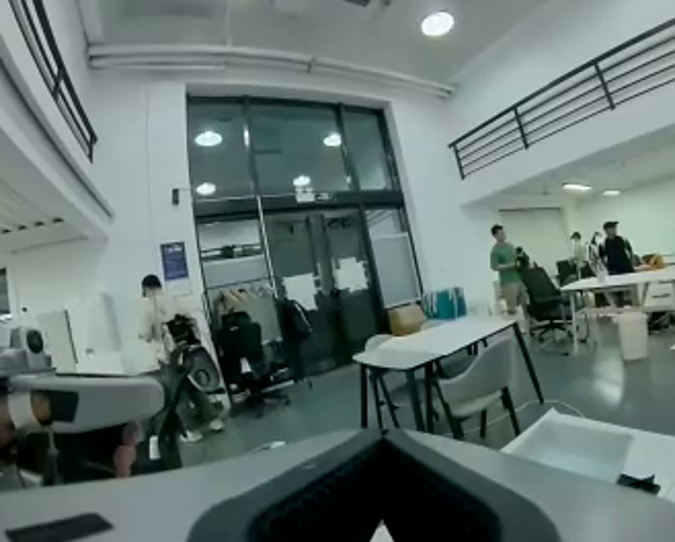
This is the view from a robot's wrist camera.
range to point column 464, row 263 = 5.75 metres
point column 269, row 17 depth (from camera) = 4.19 metres
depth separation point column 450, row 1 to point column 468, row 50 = 0.88 metres
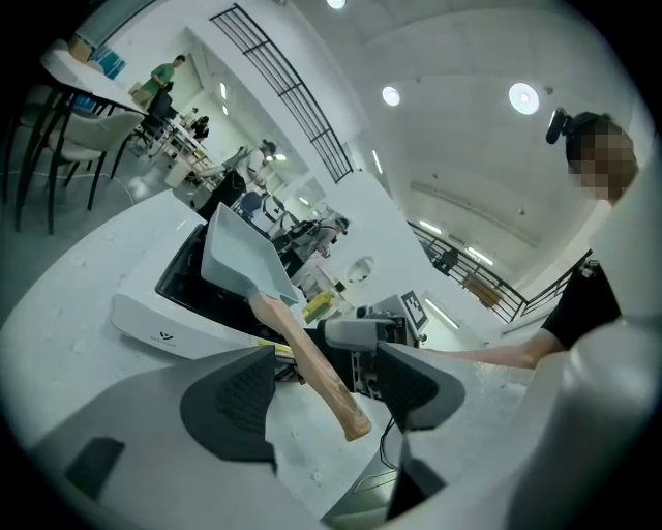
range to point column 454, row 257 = 3.75 metres
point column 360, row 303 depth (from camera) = 2.59 metres
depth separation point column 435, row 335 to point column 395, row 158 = 1.44 metres
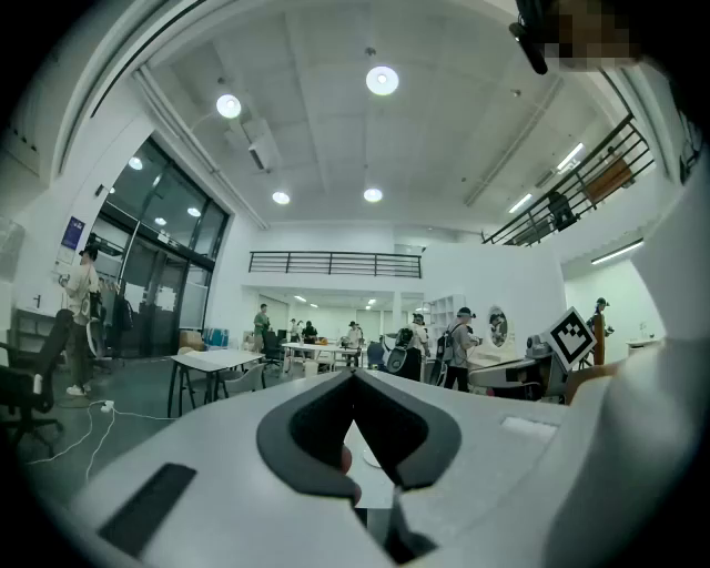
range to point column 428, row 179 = 4.85 metres
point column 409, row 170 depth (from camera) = 4.63 metres
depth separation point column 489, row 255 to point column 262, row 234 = 3.95 metres
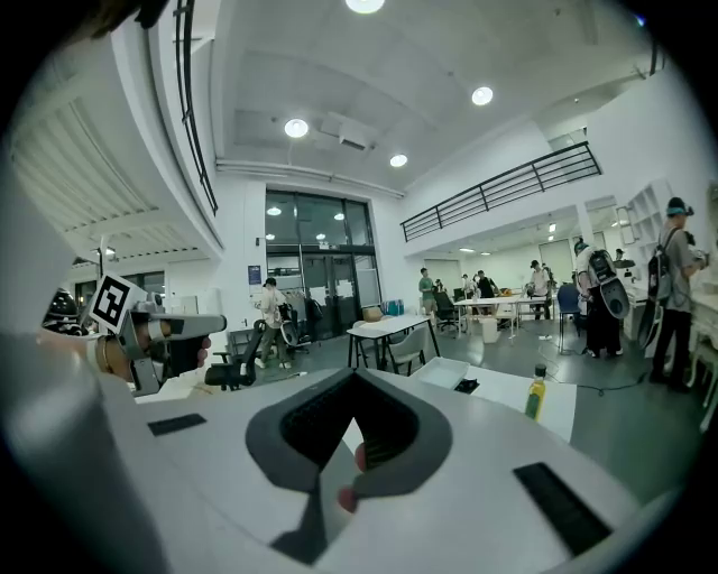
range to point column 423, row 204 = 5.58 metres
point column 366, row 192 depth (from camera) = 5.89 metres
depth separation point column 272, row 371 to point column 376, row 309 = 2.39 metres
